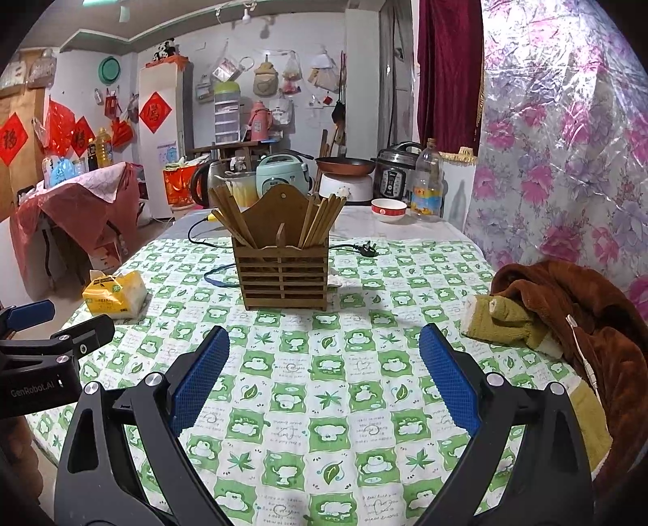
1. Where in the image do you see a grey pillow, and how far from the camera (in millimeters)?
no grey pillow in view
2. slatted wooden utensil holder visible?
yes
3. From where this photo was taken, how far away is the point at <417, 121> (millimeters)?
1002
4. Estimate the camera's range to the point at <420, 196>. I need it in millimeters.
798
5. How much distance separates the camera from the green-checked tablecloth at <324, 388> (millimeters)?
278
